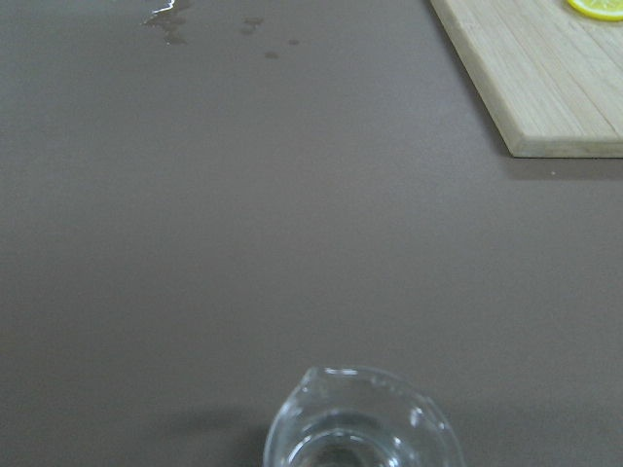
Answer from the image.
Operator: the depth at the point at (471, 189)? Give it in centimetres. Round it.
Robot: Roughly 27 cm.
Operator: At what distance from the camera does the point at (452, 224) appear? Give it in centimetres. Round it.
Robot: Roughly 25 cm from the viewpoint.
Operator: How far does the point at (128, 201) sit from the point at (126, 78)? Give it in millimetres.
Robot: My estimate is 123 mm.
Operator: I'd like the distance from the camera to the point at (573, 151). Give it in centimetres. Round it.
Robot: About 28 cm from the camera.
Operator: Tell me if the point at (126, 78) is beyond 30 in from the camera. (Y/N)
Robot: N
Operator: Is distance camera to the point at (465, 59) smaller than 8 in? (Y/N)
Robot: N
